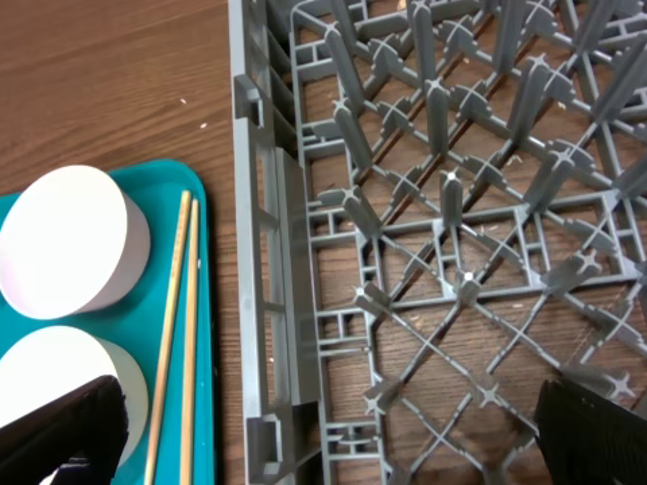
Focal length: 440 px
Query: quick q: the point at (441, 394) under 7 inches from the cam?
Options: No | Yes
Result: No
Query: Give me the depth of the point at (14, 173).
Options: 17 inches | 11 inches
Result: 17 inches
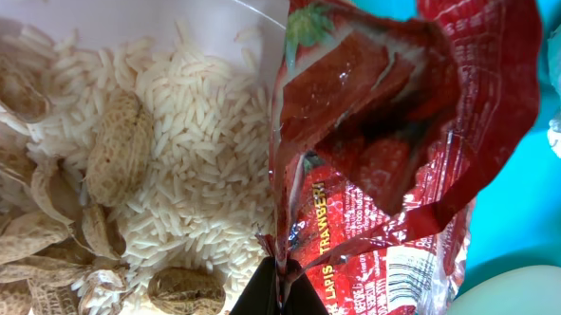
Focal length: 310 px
Query: quick q: the point at (523, 226) under 3 inches from the cam?
Options: Yes | No
Result: No
Query: Give me the depth of the point at (401, 18).
Options: 6 inches | 3 inches
Result: 3 inches
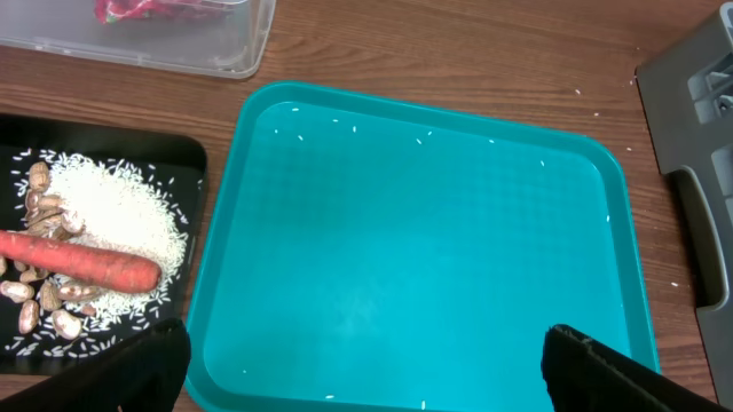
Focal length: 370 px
Query: quick q: the point at (359, 295) under 6.2 inches from the cam?
Options: No | Yes
Result: No
Query: Give me the depth of the point at (380, 61).
Options: 24 inches | 17 inches | 12 inches
Result: 17 inches
